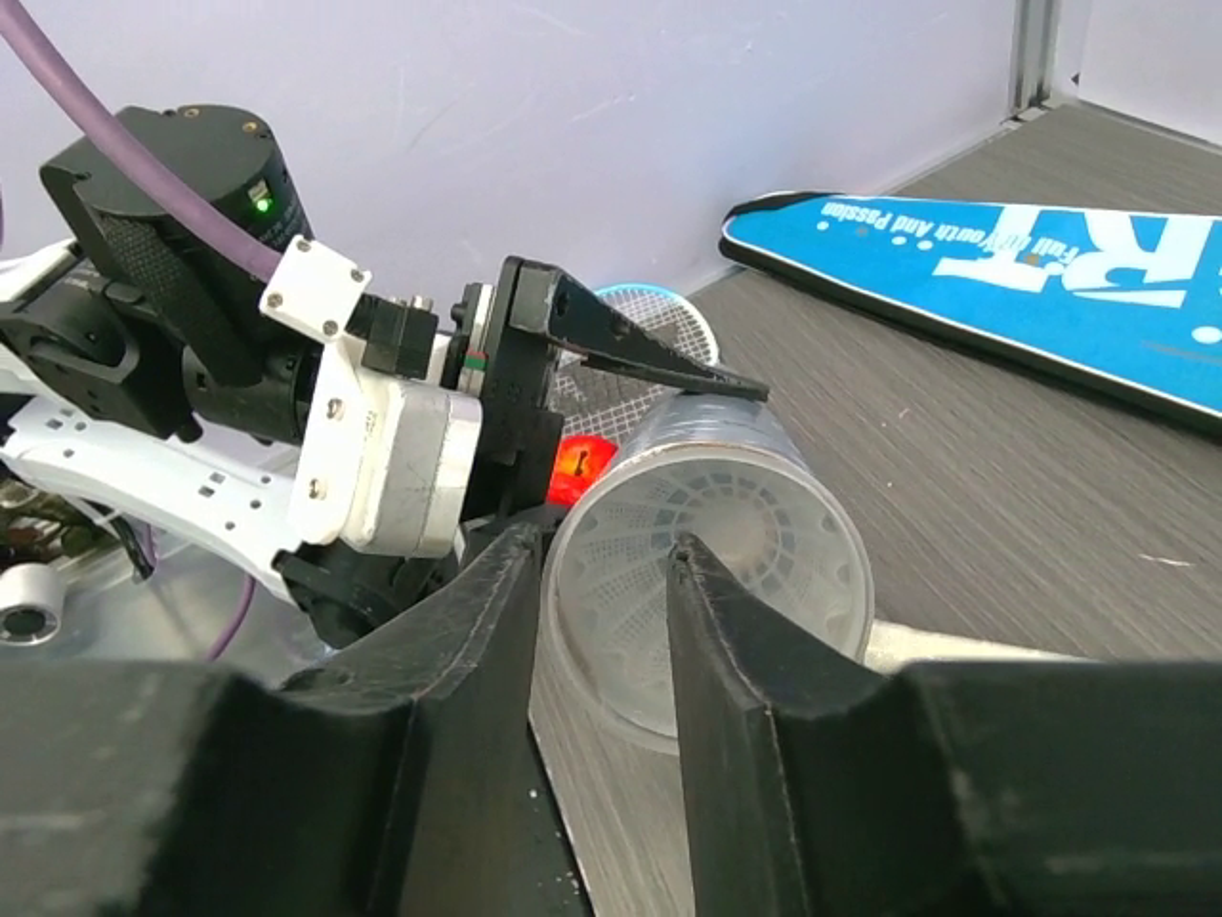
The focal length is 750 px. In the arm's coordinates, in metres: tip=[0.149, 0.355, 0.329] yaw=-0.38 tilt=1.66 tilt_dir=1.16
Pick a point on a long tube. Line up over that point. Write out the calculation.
Long tube: at (243, 256)
Where the gripper would land: (647, 636)
Offset right in the image ≈ -0.066 m
Offset up in the image ≈ 0.055 m
Image right, in the arm's axes = (cos(yaw), sin(yaw)) = (cos(-0.38), sin(-0.38)) = (0.929, -0.371)
Image up, in the arm's axes = (-sin(yaw), cos(yaw)) = (0.371, 0.929)
Move = offset right × image right + offset up × image up = -0.066 × (0.929, -0.371) + 0.055 × (0.371, 0.929) = (-0.041, 0.076) m
New position = tip + move = (0.149, 0.355) + (-0.041, 0.076) = (0.108, 0.431) m
Distance to move = √((-0.041)² + 0.076²) = 0.086 m
Lined up before moving (within 0.02 m)? 0.086 ≥ 0.02, so no
